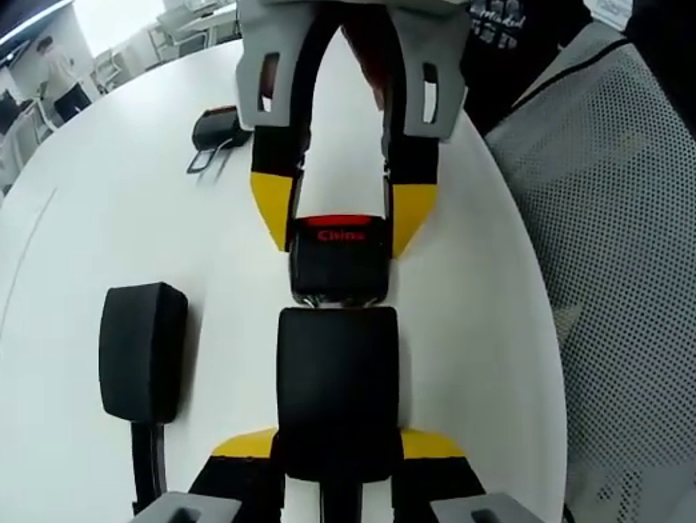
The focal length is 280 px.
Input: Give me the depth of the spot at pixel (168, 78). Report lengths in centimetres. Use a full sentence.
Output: The z-distance from the camera to the spot at pixel (168, 78) is 33.9 centimetres.
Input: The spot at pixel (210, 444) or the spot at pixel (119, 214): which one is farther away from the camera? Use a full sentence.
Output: Of the spot at pixel (210, 444) and the spot at pixel (119, 214), the one farther from the camera is the spot at pixel (119, 214).
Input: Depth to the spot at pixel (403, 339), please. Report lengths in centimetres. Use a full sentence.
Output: From the viewpoint of this photo, the spot at pixel (403, 339) is 13.5 centimetres away.
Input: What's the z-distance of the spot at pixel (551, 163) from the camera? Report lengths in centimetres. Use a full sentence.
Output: The depth at the spot at pixel (551, 163) is 16.9 centimetres.
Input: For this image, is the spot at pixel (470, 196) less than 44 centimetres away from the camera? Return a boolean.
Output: True
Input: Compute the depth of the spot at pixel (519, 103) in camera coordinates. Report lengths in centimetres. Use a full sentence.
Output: Measured from the camera, the spot at pixel (519, 103) is 19.0 centimetres away.
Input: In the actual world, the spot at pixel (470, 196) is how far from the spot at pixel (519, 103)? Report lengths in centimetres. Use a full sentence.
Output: Going straight from the spot at pixel (470, 196) to the spot at pixel (519, 103) covers 12.1 centimetres.
